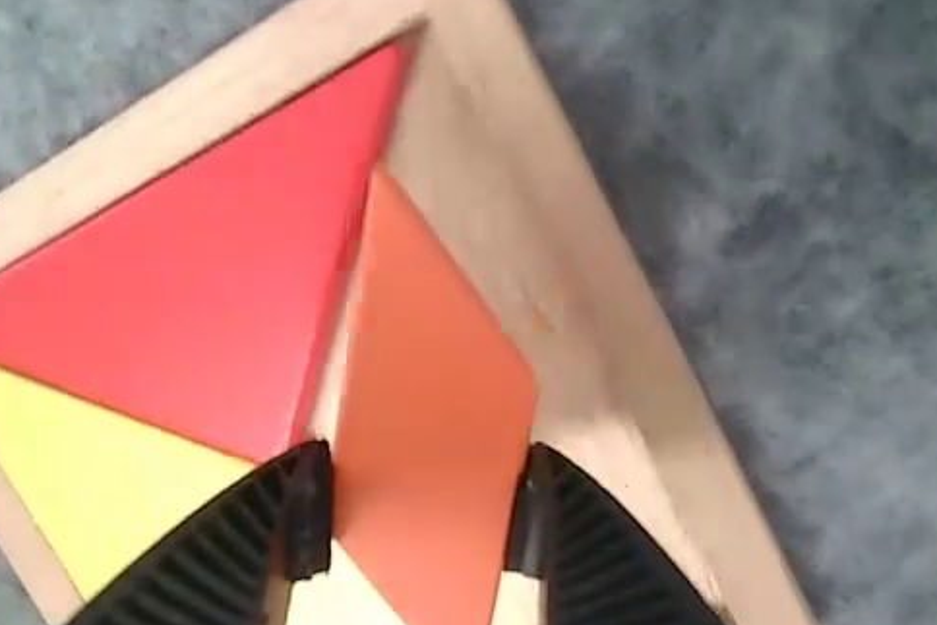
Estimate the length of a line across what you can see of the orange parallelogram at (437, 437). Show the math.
Real size ≈ 2.5 cm
Opposite edges: (337, 424), (525, 449)
Size in the image = √((525 - 337)² + (449 - 424)²) = 190 px
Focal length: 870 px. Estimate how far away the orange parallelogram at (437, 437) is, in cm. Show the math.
Depth = focal length × real size / size in the image = 870 × 2.5 / 190 = 11.4 cm
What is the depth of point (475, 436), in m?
0.114
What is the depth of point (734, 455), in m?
0.133
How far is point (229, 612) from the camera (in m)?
0.091
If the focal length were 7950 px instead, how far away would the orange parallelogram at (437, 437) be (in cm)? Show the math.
Depth = focal length × real size / size in the image = 7950 × 2.5 / 190 = 104.6 cm
